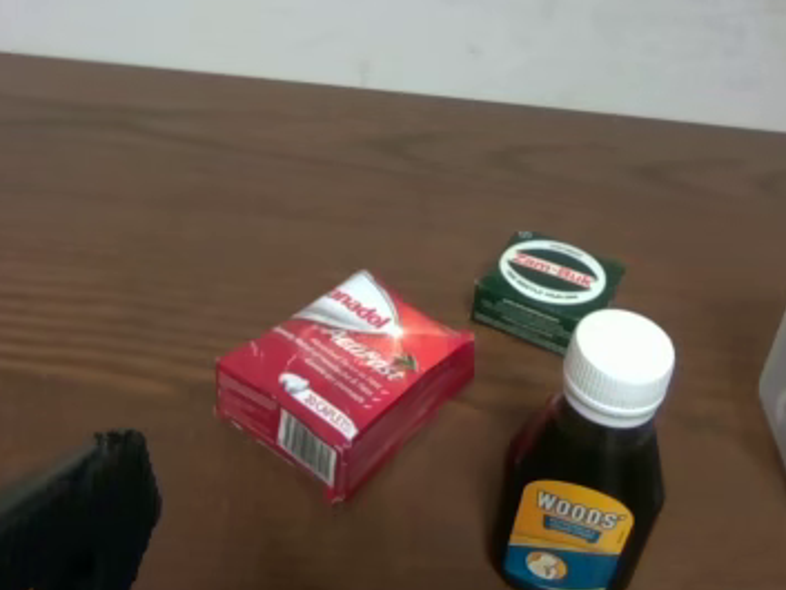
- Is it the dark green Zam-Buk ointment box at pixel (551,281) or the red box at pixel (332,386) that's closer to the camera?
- That's the red box.
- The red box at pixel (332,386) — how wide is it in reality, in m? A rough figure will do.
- Just about 0.08 metres.
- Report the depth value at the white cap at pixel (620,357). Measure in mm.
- The camera is 204 millimetres from the white cap at pixel (620,357).
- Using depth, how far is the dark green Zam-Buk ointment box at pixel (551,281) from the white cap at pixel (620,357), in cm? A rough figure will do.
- Estimated: 17 centimetres.
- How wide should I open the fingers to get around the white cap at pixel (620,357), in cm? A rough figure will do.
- About 3 centimetres across.
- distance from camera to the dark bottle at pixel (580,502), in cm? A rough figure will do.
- Somewhere near 22 centimetres.
